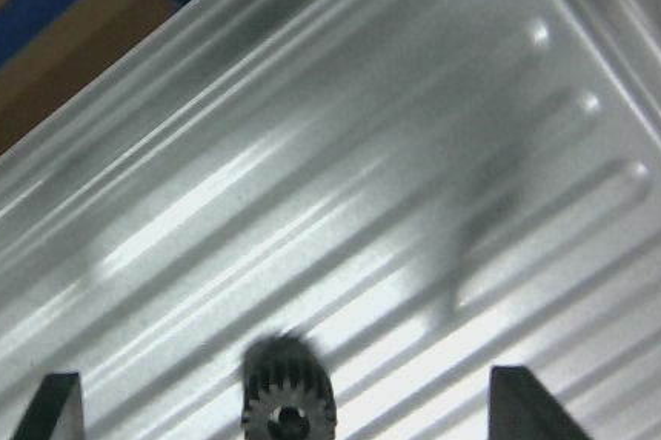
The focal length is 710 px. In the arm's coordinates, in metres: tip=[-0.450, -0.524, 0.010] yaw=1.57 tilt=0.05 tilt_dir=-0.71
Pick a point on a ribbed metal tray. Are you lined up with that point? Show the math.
Ribbed metal tray: at (415, 143)
Spot straight below the gripper: (283, 395)
Offset right in the picture ≈ 0.029 m
Offset up in the picture ≈ 0.056 m
Picture right, in the arm's axes = (cos(yaw), sin(yaw)) = (cos(1.57), sin(1.57)) = (0.001, 1.000)
Picture up, in the arm's axes = (-sin(yaw), cos(yaw)) = (-1.000, 0.001)
Move = offset right · picture right + offset up · picture up = 0.029 · (0.001, 1.000) + 0.056 · (-1.000, 0.001) = (-0.056, 0.029) m
Target = tip + move = (-0.450, -0.524) + (-0.056, 0.029) = (-0.506, -0.495) m
Distance to move = √((-0.056)² + 0.029²) = 0.063 m
Lined up (within 0.02 m)? 0.063 ≥ 0.02, so no
